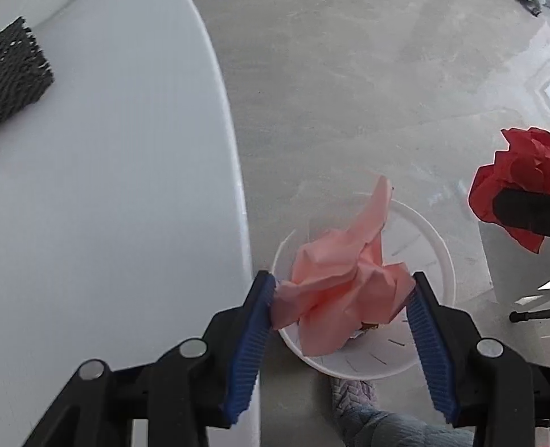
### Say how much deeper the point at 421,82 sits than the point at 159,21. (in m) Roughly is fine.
0.92

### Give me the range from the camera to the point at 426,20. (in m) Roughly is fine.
1.32

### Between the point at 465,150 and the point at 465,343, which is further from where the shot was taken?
point at 465,150

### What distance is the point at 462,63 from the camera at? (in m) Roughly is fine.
1.25

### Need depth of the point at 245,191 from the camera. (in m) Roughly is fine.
1.05

